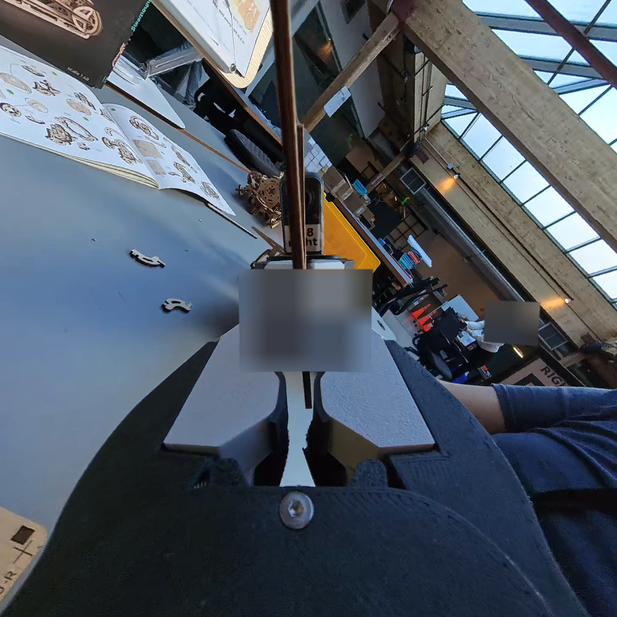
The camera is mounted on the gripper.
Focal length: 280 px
(1) How far is the open instruction booklet near (78,123) away from the grey table near (60,305)?
Solution: 22.6 centimetres
(2) Quick one: the dark kit box near (42,14) nearer the lens than the thin wooden sheet near (285,87)? Write 1 for yes and 0 for no.
Solution: 0
(3) Estimate the distance between the camera and the partly built wooden model near (260,196).
Solution: 53.2 centimetres
(4) Tell me if the open instruction booklet near (78,123) is nearer to the camera than 10 centimetres. Write 1 for yes and 0 for no.
Solution: 0
(5) Is the point at (461,554) less than 10 centimetres out from the lens? Write 1 for yes and 0 for no.
Solution: 1
(6) quick q: the grey table near (60,305) farther from cam than the point at (73,236)? Write 1 for yes and 0 for no.
Solution: 0
(7) Compare the depth of the point at (338,479) and the point at (465,344). Which is farther?
Solution: the point at (465,344)
